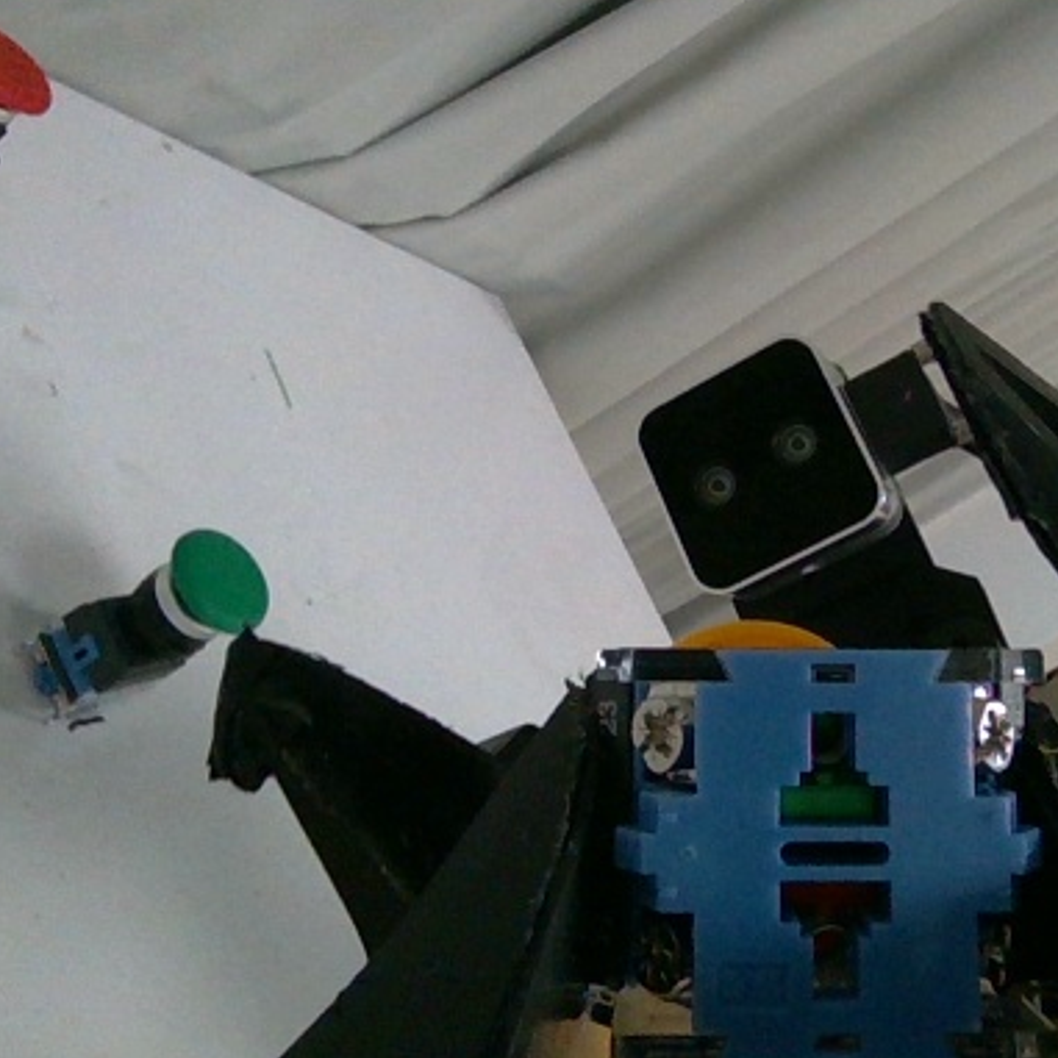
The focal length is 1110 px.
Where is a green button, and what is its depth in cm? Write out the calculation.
Location: (217, 578)
Endpoints: (173, 581), (265, 581)
Size in the image = 265 - 173 = 92 px
Real size ≈ 3.1 cm
Distance = focal length × real size / size in the image = 1110 × 3.1 / 92 = 37.4 cm
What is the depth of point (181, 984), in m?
0.352
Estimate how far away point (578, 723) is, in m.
0.089
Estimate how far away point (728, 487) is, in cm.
20.3
